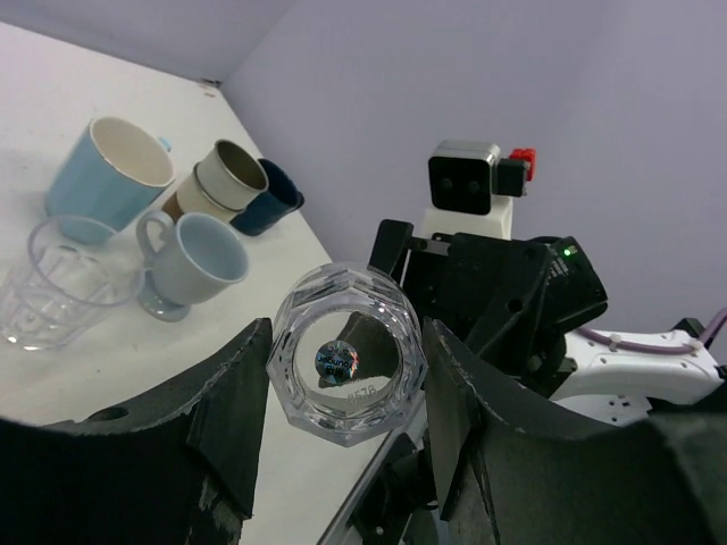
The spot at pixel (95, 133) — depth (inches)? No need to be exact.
~15 inches

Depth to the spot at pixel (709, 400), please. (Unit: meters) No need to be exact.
~0.44 meters

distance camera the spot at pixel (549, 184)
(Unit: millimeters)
~748 millimeters

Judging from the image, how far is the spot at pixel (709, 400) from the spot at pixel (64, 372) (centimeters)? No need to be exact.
~60 centimeters

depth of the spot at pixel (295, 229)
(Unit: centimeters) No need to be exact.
~81 centimeters

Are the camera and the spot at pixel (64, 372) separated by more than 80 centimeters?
No

